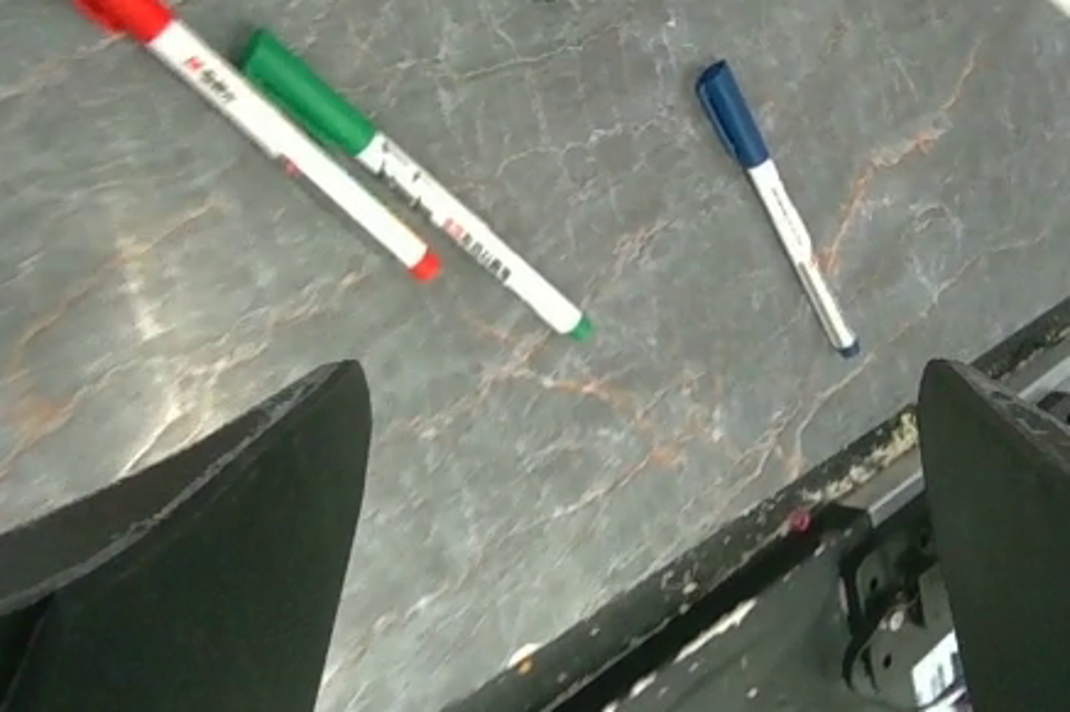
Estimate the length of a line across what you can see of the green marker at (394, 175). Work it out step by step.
True span ≈ 13.8 cm
Edge pixels: (247, 45), (578, 339)
Span in the image = sqrt((578 - 247)^2 + (339 - 45)^2) = 443 px
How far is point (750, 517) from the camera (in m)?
0.43
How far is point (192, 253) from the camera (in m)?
0.28
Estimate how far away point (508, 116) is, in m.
0.34
